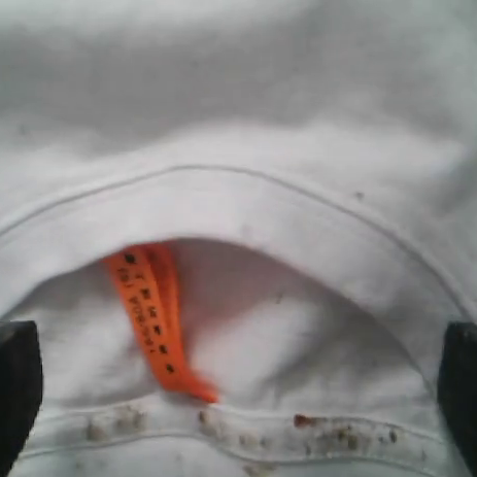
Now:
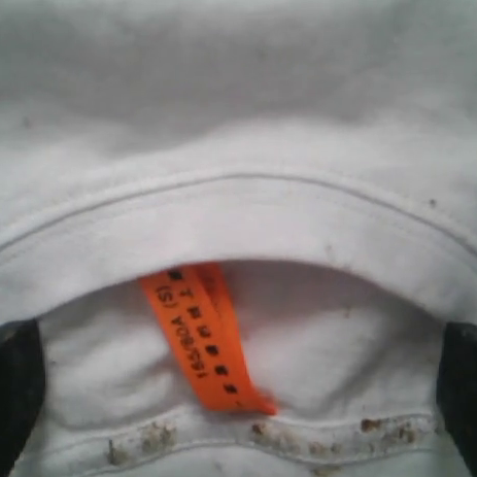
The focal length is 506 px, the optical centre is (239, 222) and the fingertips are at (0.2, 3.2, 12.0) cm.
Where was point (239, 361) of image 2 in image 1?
[177, 341]
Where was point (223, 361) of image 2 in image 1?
[165, 339]
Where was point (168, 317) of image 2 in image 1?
[126, 296]
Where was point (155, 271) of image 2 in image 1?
[115, 251]
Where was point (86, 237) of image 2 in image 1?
[64, 224]
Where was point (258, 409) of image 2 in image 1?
[196, 393]
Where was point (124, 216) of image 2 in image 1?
[94, 206]
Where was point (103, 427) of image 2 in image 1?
[84, 403]
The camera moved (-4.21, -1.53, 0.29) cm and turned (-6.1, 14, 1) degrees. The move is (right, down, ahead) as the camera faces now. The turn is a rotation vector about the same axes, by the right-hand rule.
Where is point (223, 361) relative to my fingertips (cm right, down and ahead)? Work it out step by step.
In image 1: (165, 339)
Lens distortion: small
Corrected for the turn = (165, 339) rotated by (6.1, -14, -1) degrees = (36, 292)
Shift in x = 36 - 223 = -187 px
Pixels from centre = 36 - 239 = -203 px
Depth = (focal length * move right - pixels from centre * move ahead) / shift = (506 * (-4.21) - (-203) * 0.29) / (-187) = (-2130.26 - (-58.87)) / (-187) = -2071.39 / (-187) = 11.1 cm
Right of the camera = (x - centre x) * depth / focal length = (223 - 239) * 11.1 / 506 = -0.4 cm
Down from the camera = (y - centre y) * depth / focal length = (361 - 222) * 11.1 / 506 = 3.0 cm
Offset = (right, down, depth) - fingertips = (-0.4, 3.0, 11.1) - (0.2, 3.2, 12.0) = (-0.6, -0.2, -0.9) cm
If I closed now, would that point be between the fingertips? yes
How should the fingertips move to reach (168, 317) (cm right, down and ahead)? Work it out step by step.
In image 1: (126, 296)
Lens distortion: small
Corrected for the turn = (126, 296) rotated by (6.1, -14, -1) degrees = (-11, 249)
Shift in x = -11 - 168 = -179 px
Pixels from centre = -11 - 239 = -250 px
Depth = (focal length * move right - pixels from centre * move ahead) / shift = (506 * (-4.21) - (-250) * 0.29) / (-179) = (-2130.26 - (-72.5)) / (-179) = -2057.76 / (-179) = 11.5 cm
Right of the camera = (x - centre x) * depth / focal length = (168 - 239) * 11.5 / 506 = -1.6 cm
Down from the camera = (y - centre y) * depth / focal length = (317 - 222) * 11.5 / 506 = 2.2 cm
Offset = (right, down, depth) - fingertips = (-1.6, 2.2, 11.5) - (0.2, 3.2, 12.0) = (-1.8, -1.0, -0.5) cm
If I closed now, would that point be between the fingertips? maybe
